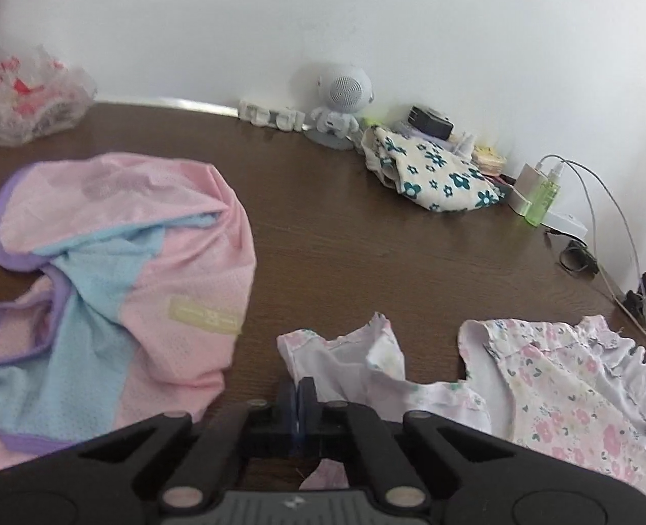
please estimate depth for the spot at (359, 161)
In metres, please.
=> 0.545 m
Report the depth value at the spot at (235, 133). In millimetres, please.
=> 505 mm
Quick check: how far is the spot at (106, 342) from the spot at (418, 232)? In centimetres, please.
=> 33.6 cm
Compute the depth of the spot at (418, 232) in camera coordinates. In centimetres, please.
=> 41.2 cm
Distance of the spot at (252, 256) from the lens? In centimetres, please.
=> 26.8 cm
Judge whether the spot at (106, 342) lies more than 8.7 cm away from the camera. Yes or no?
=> yes
